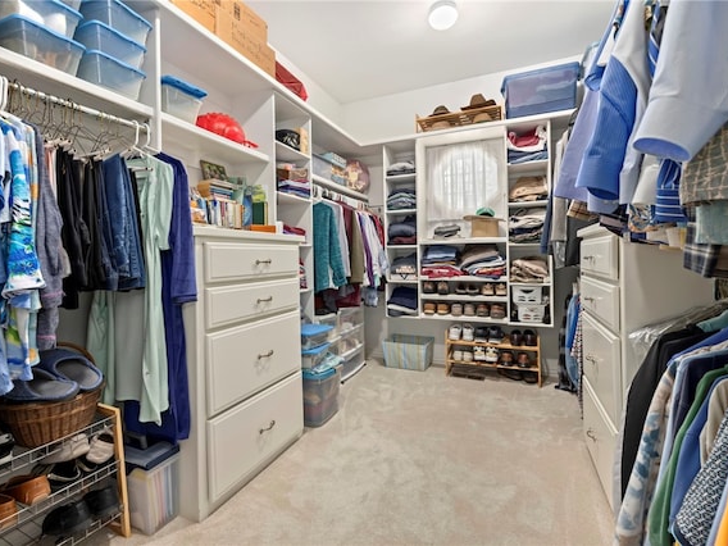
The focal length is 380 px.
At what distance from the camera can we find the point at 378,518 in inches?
54.5

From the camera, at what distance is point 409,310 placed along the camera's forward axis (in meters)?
3.19

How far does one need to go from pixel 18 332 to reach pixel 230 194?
130 cm

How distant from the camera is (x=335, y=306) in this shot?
2.85 metres

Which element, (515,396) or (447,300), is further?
(447,300)

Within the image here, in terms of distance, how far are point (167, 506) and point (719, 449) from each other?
1594mm

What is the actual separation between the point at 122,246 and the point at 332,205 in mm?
1660

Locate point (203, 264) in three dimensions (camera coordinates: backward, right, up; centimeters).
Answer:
(-141, -61, 3)

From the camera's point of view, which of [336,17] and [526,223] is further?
[526,223]

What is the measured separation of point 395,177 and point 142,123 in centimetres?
219

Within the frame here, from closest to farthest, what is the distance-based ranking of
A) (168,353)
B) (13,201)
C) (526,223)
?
(13,201) → (168,353) → (526,223)

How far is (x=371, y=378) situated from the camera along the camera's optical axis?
298cm

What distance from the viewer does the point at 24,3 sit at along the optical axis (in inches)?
42.5

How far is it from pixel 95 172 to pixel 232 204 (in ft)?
2.78

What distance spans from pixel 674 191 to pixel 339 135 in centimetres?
258

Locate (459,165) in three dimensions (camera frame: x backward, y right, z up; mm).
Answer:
(-3065, 767, 863)

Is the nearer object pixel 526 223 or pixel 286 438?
pixel 286 438

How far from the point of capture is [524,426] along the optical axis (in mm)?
2123

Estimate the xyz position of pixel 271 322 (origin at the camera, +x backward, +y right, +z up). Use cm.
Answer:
(-175, -44, -23)

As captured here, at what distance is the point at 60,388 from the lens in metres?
1.06

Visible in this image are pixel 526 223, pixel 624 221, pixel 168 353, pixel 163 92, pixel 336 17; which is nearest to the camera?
pixel 624 221

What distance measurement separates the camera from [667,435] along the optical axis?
80cm

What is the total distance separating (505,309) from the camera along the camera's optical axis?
2.97 meters
